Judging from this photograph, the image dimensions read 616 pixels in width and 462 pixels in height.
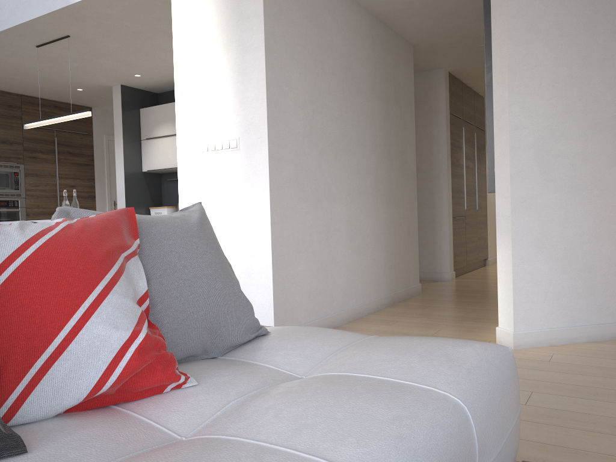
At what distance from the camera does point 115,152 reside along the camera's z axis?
21.6ft

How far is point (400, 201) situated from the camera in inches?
197

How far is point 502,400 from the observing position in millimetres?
1308

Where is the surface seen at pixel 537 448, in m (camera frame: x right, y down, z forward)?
(0.76, 0.72, 1.78)

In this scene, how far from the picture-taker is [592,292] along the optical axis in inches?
126

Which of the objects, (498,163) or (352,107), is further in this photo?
(352,107)

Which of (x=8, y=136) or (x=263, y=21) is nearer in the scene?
(x=263, y=21)

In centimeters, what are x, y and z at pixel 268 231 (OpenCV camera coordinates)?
(-24, 0, 321)

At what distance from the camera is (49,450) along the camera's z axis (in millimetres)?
850

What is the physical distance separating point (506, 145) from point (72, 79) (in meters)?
5.17

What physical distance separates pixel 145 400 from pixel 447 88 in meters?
5.96

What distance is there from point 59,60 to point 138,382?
5348mm

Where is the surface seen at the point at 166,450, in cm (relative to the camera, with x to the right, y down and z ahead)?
(-23, 35, 86)

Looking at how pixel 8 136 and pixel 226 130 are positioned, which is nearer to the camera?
pixel 226 130

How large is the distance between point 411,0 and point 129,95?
12.6ft

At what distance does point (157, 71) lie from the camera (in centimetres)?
599

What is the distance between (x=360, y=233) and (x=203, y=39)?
6.08 feet

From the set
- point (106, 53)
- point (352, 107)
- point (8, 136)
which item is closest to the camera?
point (352, 107)

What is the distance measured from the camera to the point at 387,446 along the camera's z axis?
0.87 metres

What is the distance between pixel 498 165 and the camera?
3165 mm

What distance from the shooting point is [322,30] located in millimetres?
3783

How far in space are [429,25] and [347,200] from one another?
1.96 meters

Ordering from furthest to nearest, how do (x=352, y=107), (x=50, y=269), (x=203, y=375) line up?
(x=352, y=107), (x=203, y=375), (x=50, y=269)
